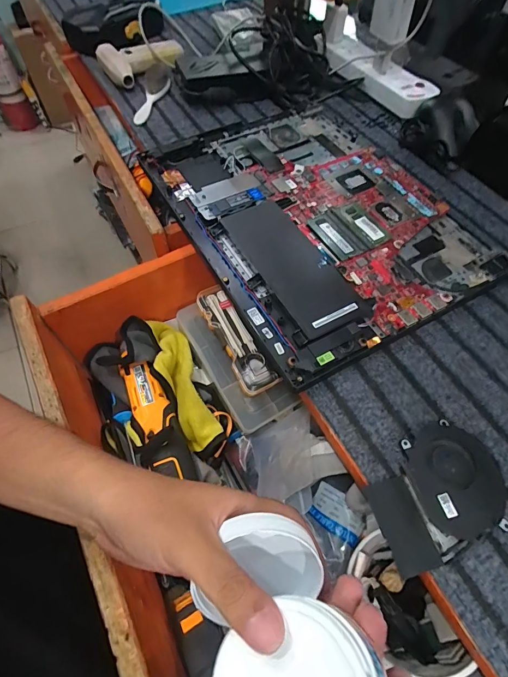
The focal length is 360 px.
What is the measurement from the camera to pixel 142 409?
43.0cm

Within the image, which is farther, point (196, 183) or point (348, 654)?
point (196, 183)

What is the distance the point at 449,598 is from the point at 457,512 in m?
0.057

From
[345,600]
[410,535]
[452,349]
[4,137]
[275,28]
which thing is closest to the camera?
[345,600]

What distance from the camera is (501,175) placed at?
469 mm

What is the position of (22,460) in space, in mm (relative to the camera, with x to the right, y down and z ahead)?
(-150, 79, 230)

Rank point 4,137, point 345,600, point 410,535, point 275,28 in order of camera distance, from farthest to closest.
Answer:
1. point 4,137
2. point 275,28
3. point 410,535
4. point 345,600

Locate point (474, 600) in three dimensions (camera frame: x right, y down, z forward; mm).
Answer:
(153, 183, 253)

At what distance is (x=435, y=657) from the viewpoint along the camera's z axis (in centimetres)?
29.4

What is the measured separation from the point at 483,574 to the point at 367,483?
0.096 metres

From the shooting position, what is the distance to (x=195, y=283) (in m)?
0.495

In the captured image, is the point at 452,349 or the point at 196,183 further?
the point at 196,183

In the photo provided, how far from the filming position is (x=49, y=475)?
224 millimetres

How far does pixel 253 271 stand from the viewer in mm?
389

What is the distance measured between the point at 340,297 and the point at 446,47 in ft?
1.754

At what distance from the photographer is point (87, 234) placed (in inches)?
69.38

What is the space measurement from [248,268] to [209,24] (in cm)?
66.9

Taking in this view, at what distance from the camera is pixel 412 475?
0.288 meters

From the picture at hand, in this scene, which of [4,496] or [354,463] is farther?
[354,463]

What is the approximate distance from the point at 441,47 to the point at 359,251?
1.555ft

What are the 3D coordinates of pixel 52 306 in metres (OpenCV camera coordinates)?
(-0.234, -0.037, 0.415)

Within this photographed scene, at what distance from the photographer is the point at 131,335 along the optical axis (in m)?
0.476

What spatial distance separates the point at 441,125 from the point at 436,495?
48.8 cm
